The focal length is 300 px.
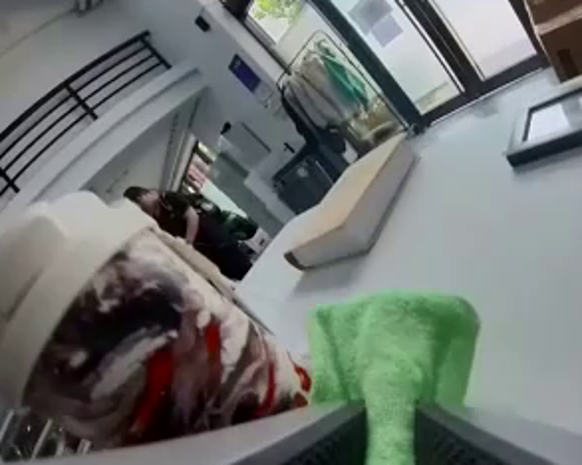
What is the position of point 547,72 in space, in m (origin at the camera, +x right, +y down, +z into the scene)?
(2.069, -1.474, 1.791)

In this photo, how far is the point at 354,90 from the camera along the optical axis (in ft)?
9.292

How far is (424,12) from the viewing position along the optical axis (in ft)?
7.468

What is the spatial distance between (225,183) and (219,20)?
2439 millimetres

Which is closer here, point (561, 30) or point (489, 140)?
point (489, 140)

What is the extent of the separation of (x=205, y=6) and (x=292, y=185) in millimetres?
2502

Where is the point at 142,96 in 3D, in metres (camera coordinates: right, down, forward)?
(-1.982, -1.717, 3.799)

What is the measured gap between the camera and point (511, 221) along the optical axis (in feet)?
0.610

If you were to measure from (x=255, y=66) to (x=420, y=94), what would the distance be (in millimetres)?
2004

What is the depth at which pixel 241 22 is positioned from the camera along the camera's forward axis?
3.502 meters

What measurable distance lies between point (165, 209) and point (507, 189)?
284.4cm

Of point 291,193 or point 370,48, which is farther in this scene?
point 291,193

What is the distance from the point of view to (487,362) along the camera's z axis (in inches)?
5.16

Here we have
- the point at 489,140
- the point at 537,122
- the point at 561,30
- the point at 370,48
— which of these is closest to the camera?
the point at 537,122

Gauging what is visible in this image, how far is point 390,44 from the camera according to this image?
2.724m

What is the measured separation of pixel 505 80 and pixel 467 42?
51.8 cm

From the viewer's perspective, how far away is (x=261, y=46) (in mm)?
3570

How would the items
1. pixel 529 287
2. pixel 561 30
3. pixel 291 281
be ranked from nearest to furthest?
pixel 529 287
pixel 291 281
pixel 561 30

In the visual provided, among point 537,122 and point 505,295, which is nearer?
point 505,295

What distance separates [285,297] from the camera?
0.471 meters

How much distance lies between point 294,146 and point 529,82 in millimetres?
2990

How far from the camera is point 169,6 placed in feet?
11.832

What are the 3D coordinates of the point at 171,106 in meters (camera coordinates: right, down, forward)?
(-1.659, -1.669, 4.046)
